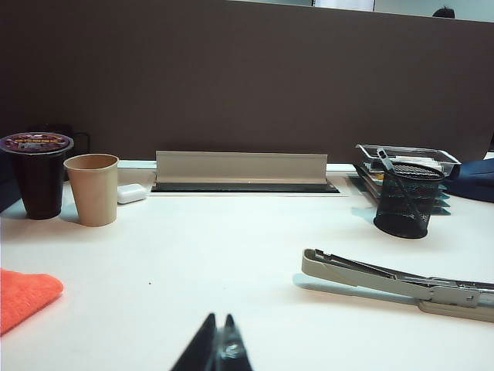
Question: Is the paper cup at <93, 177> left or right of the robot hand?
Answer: Left.

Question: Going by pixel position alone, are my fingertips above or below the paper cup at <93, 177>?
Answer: Below.

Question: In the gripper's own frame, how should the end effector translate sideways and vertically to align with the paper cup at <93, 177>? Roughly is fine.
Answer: Left: 21 cm, down: 14 cm.

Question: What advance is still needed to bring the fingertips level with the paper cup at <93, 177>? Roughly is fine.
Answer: Around 36 cm.

